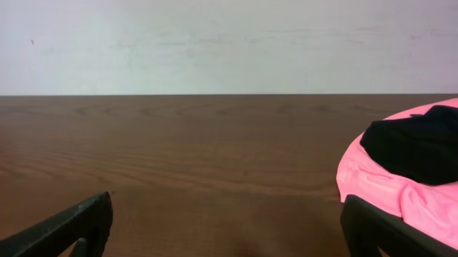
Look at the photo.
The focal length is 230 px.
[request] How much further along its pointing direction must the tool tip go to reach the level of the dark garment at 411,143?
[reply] 244 millimetres.
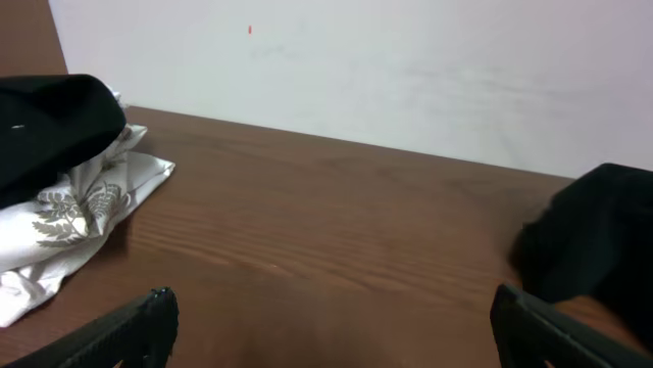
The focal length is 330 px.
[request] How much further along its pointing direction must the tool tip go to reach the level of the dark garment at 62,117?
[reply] 207 millimetres.
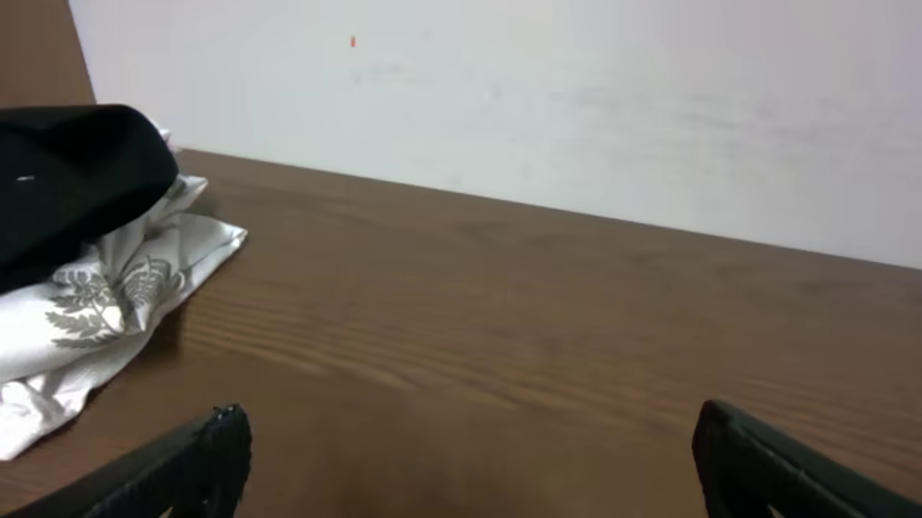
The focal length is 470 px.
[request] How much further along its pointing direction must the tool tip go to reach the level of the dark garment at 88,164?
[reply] 208 millimetres.
